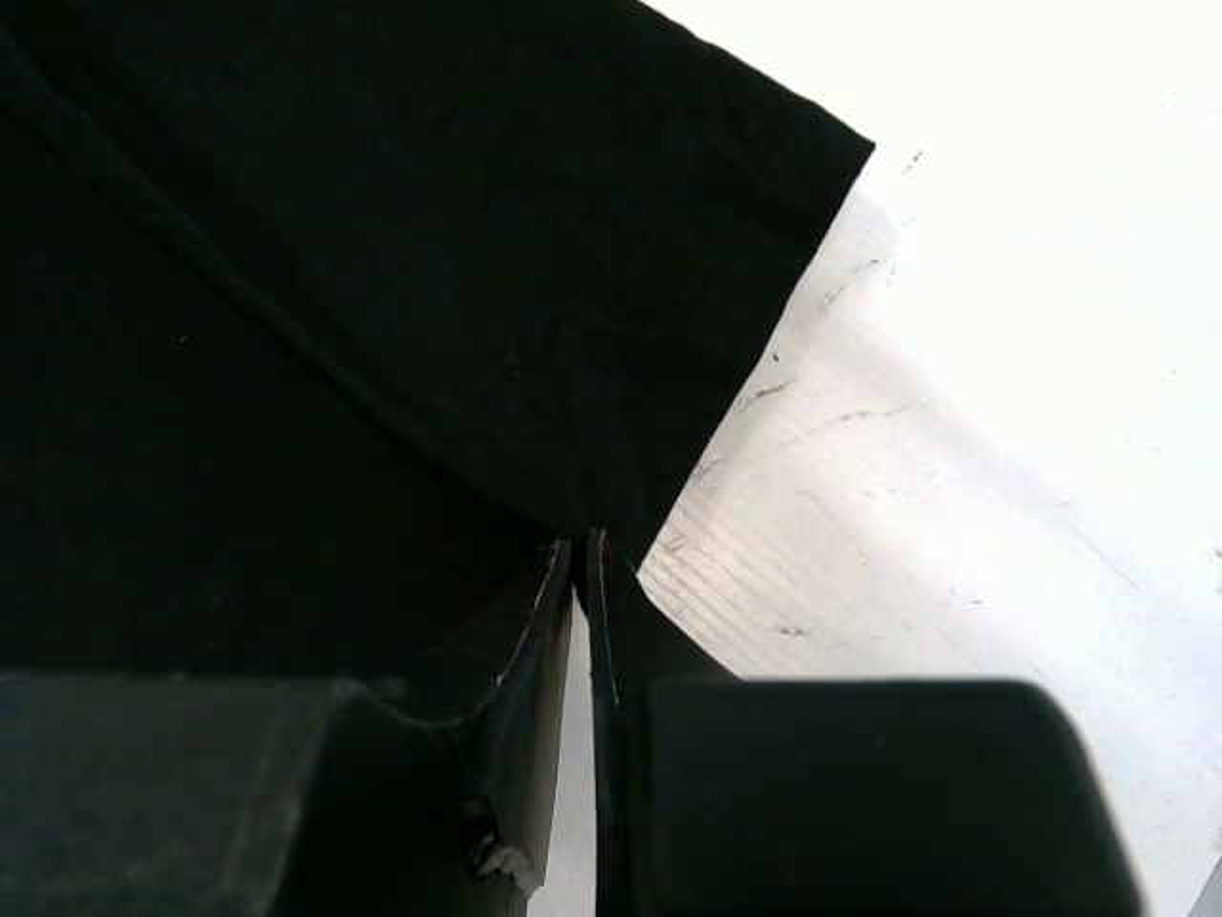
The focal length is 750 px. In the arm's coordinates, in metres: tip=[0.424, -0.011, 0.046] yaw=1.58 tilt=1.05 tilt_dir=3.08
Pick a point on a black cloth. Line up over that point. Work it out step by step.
Black cloth: pixel (396, 295)
Where the gripper would land: (576, 555)
Gap right in the picture ≈ -0.042 m
Gap up in the picture ≈ 0.061 m
Picture right, in the arm's axes = (cos(yaw), sin(yaw)) = (cos(1.58), sin(1.58)) = (-0.009, 1.000)
Picture up, in the arm's axes = (-sin(yaw), cos(yaw)) = (-1.000, -0.009)
Move = gap right · picture right + gap up · picture up = -0.042 · (-0.009, 1.000) + 0.061 · (-1.000, -0.009) = (-0.061, -0.043) m
Goal = tip + move = (0.424, -0.011) + (-0.061, -0.043) = (0.363, -0.054) m
Length of the move = √((-0.061)² + (-0.043)²) = 0.075 m
Lined up already (within 0.02 m)? 0.075 ≥ 0.02, so no
